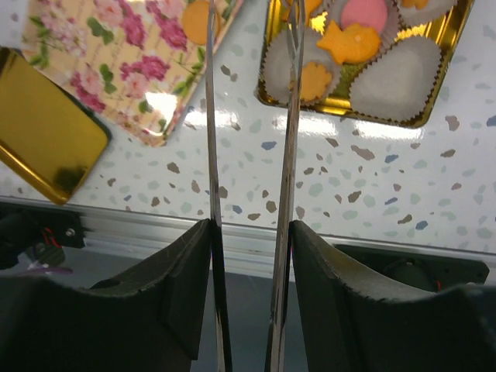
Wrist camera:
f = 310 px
Question: To widen the gap between the orange cookie at 195,15 and the pink cookie at 369,13 by nudging only the pink cookie at 369,13, which side of the pink cookie at 369,13 do you touch, left or right, in the camera's view?
Answer: left

Question: To centre the floral tray at 122,56 in a zoomed-in view, which direction should the image itself be dragged, right or left?
Answer: right

Question: Suppose someone pokes the floral tray at 122,56 so it slides right in the picture; does it go away from the centre or toward the centre of the frame?
Answer: toward the centre

